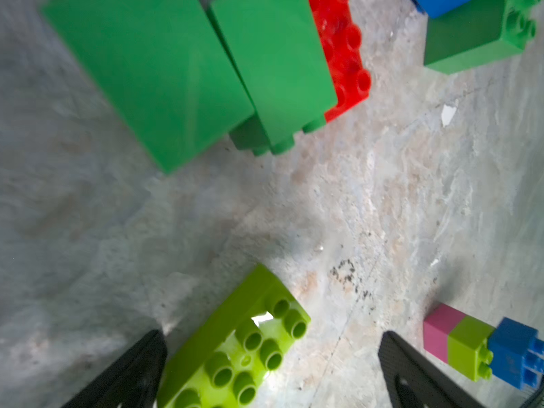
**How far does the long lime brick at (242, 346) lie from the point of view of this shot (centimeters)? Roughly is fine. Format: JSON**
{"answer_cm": 9}

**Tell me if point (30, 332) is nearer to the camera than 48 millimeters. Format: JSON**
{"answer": false}

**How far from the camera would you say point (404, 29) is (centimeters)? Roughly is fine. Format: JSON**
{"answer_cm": 14}

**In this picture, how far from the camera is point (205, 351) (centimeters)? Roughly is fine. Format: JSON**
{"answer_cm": 9}

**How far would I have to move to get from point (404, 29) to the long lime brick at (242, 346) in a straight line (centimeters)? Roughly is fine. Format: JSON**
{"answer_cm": 18}

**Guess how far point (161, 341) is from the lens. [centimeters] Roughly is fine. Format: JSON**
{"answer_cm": 9}

